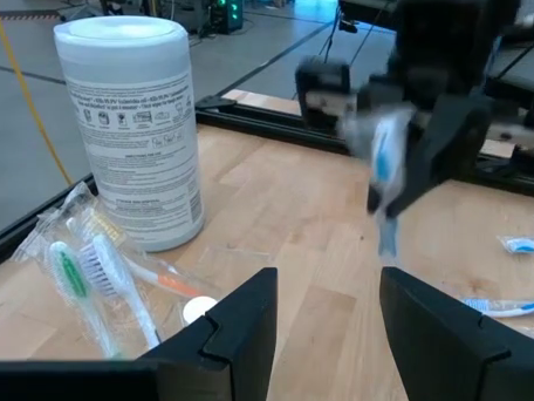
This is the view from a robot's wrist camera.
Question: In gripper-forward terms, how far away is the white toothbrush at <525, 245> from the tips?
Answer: Roughly 31.0 centimeters ahead of the tips.

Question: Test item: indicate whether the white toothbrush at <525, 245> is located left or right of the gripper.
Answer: Hmm, right.

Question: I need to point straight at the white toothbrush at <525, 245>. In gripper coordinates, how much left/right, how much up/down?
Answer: It's 26.4 centimeters right and 13.2 centimeters down.

